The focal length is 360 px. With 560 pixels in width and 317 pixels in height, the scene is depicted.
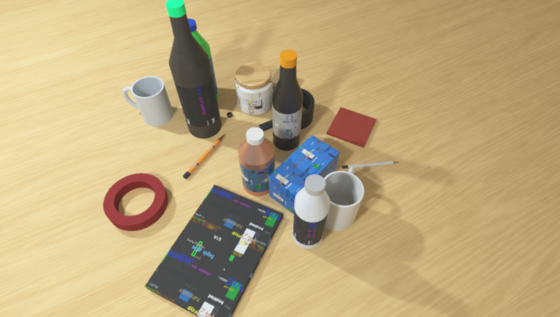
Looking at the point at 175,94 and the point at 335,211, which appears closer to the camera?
the point at 335,211

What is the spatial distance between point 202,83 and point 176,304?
0.40 metres

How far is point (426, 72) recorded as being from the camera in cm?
94.2

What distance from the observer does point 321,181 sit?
52.6 centimetres

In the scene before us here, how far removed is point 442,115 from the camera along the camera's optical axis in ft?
2.79

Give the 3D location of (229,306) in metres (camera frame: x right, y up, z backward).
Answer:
(-0.082, -0.239, -0.578)

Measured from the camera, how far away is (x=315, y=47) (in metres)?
1.00

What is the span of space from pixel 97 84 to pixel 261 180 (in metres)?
0.55

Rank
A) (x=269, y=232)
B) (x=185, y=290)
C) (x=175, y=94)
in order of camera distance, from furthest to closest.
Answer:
(x=175, y=94) → (x=269, y=232) → (x=185, y=290)

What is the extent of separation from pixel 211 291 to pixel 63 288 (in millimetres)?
255

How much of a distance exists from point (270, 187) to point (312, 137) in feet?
0.43

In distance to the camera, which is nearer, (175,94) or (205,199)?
(205,199)

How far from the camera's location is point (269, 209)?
26.94 inches

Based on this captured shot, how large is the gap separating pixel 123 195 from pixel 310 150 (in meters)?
0.38

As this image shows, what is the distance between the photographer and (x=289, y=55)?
0.62 metres

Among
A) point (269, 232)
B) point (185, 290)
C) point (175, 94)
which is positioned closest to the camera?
point (185, 290)

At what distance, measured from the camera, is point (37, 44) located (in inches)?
39.75

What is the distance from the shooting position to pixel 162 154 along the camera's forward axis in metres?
0.78

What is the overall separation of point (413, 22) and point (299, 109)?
24.22 inches

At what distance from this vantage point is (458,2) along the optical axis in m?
1.14

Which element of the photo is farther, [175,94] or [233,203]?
[175,94]

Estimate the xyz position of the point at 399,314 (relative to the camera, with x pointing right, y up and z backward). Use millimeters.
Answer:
(195, -255, -583)

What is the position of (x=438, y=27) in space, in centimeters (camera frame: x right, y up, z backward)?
(47.2, 38.9, -106.3)
